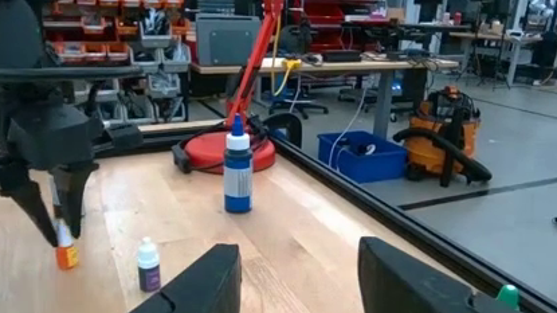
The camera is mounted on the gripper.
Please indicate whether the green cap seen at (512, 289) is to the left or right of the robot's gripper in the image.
Right

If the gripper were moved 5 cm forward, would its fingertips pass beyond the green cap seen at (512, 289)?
No

